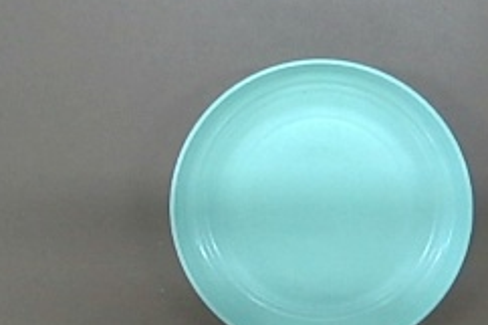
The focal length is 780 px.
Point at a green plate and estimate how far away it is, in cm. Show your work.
Position in the image: (319, 188)
Edges: (170, 208), (470, 208)
Apparent size = 470 - 170 = 300 px
Physical size ≈ 19.6 cm
Depth = focal length * physical size / apparent size = 780 * 19.6 / 300 = 51.0 cm
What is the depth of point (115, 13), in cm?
52.6
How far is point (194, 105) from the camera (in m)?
0.532
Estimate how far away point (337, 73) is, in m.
0.506
